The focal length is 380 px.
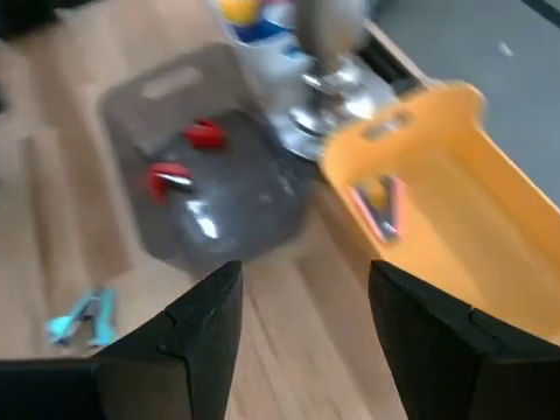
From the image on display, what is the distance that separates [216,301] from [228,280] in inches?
0.50

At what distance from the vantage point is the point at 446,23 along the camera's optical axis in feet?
5.328

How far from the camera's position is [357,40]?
11.12 inches

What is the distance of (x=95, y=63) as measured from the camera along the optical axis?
50.0cm

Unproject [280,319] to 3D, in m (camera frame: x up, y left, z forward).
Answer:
(-0.091, 0.000, 0.317)

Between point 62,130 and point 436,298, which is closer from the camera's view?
point 436,298

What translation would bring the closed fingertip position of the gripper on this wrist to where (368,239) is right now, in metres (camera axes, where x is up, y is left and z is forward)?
(-0.002, -0.051, 0.152)

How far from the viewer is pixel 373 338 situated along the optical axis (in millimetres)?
300

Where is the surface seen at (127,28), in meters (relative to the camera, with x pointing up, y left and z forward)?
(0.256, 0.215, 0.526)

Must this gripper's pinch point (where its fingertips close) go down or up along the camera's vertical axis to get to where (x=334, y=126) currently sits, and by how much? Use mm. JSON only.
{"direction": "up", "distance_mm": 95}

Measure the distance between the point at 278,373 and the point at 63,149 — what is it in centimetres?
34.9

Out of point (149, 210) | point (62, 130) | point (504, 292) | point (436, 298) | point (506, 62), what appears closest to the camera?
point (436, 298)

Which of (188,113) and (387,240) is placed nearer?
(387,240)

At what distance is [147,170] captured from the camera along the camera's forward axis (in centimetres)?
40.4

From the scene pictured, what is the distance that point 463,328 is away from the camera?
0.066 metres

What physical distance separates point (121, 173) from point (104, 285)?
12.3cm

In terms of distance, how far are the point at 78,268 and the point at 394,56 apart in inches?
15.58

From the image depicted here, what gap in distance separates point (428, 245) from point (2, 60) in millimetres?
611

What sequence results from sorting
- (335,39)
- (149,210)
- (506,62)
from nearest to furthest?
(335,39) → (149,210) → (506,62)

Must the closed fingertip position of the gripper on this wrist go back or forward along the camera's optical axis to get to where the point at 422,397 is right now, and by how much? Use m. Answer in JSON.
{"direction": "back", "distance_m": 0.033}

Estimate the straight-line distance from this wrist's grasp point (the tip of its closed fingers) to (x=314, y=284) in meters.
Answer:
0.223

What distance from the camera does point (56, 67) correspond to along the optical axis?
0.506 m

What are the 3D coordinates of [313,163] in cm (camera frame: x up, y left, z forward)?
(4.2, -3.0, 34.9)

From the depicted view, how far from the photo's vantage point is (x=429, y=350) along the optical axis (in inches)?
2.86

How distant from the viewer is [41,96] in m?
0.484

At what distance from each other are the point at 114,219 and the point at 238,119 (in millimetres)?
169

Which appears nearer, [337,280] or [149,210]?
[337,280]
